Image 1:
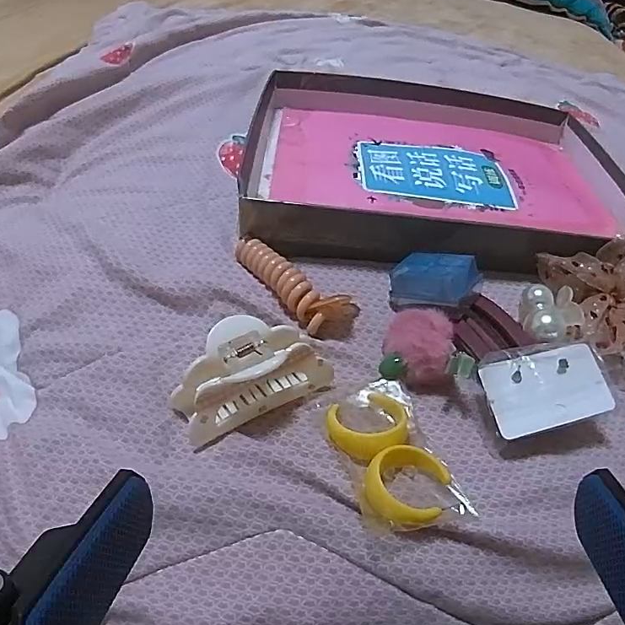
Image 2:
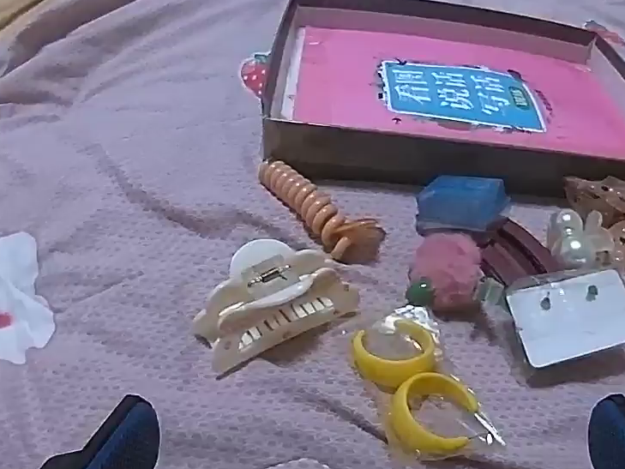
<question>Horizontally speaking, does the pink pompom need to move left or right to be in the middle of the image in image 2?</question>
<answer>left</answer>
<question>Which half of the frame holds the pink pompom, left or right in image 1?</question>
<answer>right</answer>
